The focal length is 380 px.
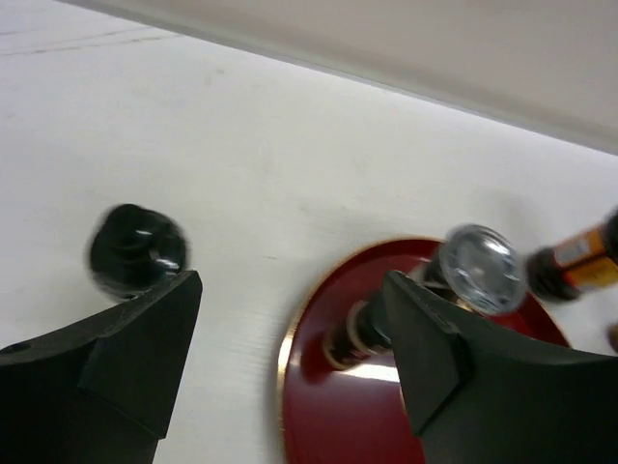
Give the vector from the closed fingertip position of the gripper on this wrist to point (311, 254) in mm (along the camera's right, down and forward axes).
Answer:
(14, 0, 221)

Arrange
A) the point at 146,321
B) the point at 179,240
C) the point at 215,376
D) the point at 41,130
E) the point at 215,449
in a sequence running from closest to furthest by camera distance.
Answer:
the point at 146,321, the point at 179,240, the point at 215,449, the point at 215,376, the point at 41,130

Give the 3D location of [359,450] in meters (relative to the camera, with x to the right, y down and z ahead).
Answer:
(0.047, 0.173, 0.303)

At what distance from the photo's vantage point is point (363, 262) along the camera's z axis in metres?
0.373

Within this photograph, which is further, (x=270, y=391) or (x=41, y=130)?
(x=41, y=130)

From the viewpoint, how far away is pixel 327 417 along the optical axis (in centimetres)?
30.8

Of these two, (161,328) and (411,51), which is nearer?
(161,328)

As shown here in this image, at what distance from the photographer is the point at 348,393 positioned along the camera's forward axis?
0.320 metres

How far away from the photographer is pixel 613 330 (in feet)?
1.388

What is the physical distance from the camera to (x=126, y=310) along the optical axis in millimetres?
101

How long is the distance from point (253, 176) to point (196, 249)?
101 millimetres

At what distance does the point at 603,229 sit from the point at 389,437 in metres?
0.270

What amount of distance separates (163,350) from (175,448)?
0.208 m

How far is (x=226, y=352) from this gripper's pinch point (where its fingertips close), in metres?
0.190

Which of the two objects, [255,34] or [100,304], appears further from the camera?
[255,34]

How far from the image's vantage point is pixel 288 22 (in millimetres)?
476

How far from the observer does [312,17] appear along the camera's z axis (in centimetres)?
46.7

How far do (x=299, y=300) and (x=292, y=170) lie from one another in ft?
0.472

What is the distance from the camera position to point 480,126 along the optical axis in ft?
1.713

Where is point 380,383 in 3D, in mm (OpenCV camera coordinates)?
(70, 129, 331)

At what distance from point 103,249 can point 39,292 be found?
0.137 meters

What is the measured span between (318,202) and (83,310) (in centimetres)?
23.7

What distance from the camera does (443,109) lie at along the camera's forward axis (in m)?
0.517

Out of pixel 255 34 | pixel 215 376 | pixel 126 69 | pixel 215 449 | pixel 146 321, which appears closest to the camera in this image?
pixel 146 321

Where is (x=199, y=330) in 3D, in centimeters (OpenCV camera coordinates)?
(-8.6, 7.8, 31.5)

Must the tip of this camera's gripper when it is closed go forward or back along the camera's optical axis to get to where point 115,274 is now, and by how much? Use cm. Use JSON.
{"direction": "forward", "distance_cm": 5.9}

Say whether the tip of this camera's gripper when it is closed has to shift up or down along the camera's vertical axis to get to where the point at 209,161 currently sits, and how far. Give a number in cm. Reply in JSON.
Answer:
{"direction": "up", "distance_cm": 9.4}
